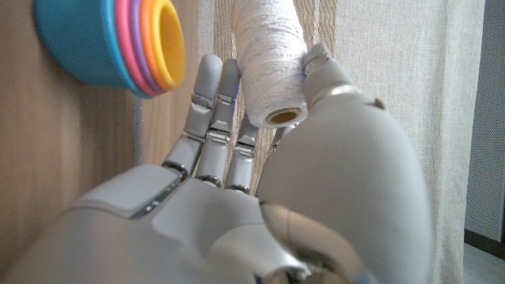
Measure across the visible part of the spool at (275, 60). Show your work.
Actual size ≈ 4.2 cm
Edges: (238, 66), (302, 57)
Apparent size = √((302 - 238)² + (66 - 57)²) = 65 px
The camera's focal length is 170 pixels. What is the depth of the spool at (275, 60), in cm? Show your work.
Depth = focal length · actual size / apparent size = 170 · 4.2 / 65 = 11.0 cm
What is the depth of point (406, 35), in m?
0.47
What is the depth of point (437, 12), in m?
0.48
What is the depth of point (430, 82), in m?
0.48
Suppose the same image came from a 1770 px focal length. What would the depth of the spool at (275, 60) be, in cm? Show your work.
Depth = focal length · actual size / apparent size = 1770 · 4.2 / 65 = 114.4 cm
